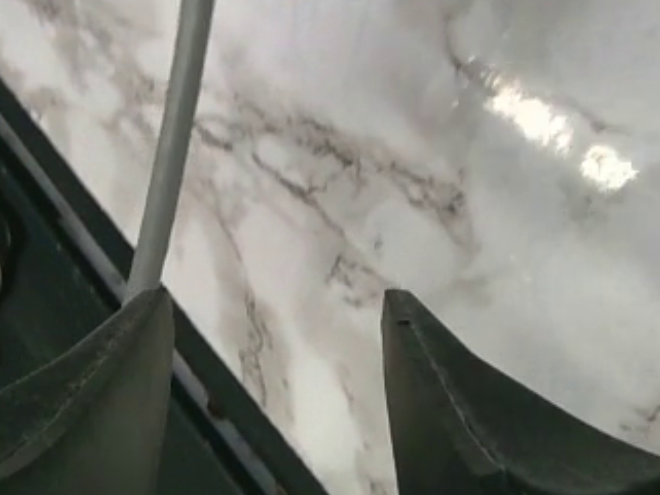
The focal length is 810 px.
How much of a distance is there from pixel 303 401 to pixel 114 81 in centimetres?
15.3

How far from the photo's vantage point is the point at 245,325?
298 millimetres

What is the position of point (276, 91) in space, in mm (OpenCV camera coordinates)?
(-18, -53, 270)

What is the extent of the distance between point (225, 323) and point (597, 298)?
0.15 meters

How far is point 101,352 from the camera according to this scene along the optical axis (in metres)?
0.11

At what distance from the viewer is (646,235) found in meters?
0.20

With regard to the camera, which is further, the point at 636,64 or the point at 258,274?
the point at 258,274

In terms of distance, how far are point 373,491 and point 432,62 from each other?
0.14 metres

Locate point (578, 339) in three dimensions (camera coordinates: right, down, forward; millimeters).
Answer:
(65, 24, 214)

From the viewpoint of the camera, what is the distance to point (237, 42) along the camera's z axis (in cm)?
28.0

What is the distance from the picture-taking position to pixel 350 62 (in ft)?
0.82

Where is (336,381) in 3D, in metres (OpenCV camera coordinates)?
(0.002, 0.044, 0.273)

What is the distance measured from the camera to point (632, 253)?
201 mm

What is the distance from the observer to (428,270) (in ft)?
0.79

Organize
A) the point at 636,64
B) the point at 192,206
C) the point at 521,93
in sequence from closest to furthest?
1. the point at 636,64
2. the point at 521,93
3. the point at 192,206

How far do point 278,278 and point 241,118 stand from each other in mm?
58

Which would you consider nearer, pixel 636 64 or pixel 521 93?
pixel 636 64

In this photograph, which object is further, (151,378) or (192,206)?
(192,206)

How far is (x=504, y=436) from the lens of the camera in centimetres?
8.2

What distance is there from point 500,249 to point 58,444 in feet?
0.53

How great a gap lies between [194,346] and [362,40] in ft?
0.46

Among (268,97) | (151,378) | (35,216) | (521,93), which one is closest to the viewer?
(151,378)

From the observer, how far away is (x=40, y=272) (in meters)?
0.38
